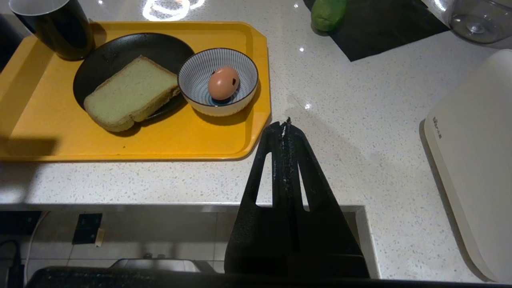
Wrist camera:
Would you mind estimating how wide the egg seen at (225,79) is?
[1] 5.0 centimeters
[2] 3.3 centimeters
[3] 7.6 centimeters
[1] 5.0 centimeters
